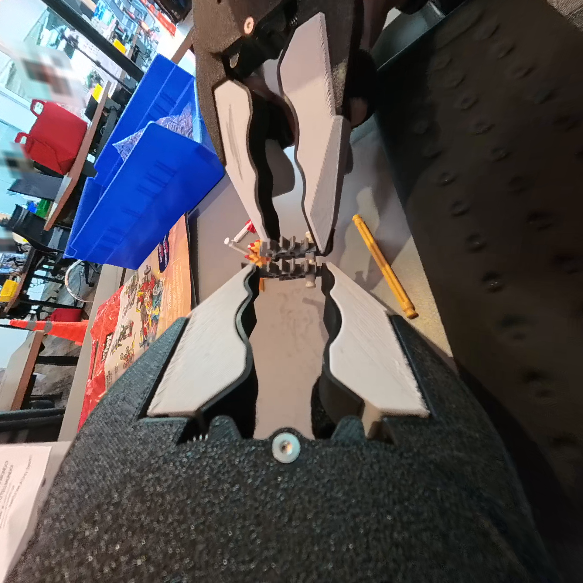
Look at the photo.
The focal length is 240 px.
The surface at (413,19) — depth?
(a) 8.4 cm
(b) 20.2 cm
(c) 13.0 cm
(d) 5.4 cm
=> b
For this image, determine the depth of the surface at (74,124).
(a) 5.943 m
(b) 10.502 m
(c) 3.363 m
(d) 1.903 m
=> d
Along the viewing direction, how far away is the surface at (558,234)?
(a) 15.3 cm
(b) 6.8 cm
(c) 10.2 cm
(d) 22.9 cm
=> c
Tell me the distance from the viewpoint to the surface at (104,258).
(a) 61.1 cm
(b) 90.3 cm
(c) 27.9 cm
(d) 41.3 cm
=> d
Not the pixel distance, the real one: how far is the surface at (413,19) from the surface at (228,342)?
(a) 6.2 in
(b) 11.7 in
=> b
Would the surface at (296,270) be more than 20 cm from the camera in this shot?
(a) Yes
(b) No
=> b
